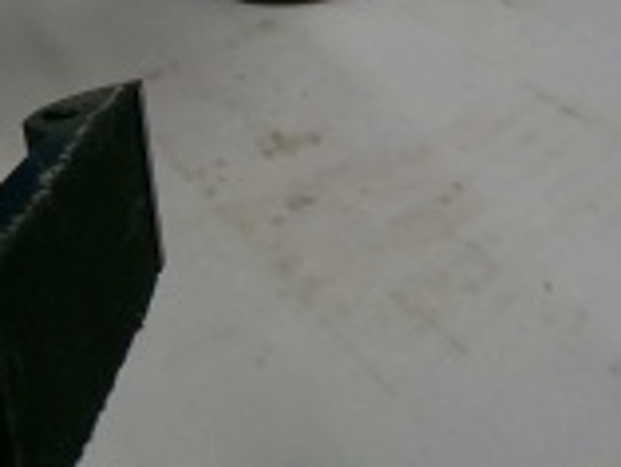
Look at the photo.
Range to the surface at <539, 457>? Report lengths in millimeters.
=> Estimated at 209 millimeters.
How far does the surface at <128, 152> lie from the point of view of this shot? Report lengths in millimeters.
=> Somewhere near 109 millimeters.
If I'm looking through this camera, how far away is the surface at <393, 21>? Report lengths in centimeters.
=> The surface at <393, 21> sits about 34.6 centimeters away.
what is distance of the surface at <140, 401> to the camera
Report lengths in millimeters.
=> Close to 235 millimeters.
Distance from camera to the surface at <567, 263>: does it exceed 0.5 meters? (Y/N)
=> N.
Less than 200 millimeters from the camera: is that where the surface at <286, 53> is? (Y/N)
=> N.
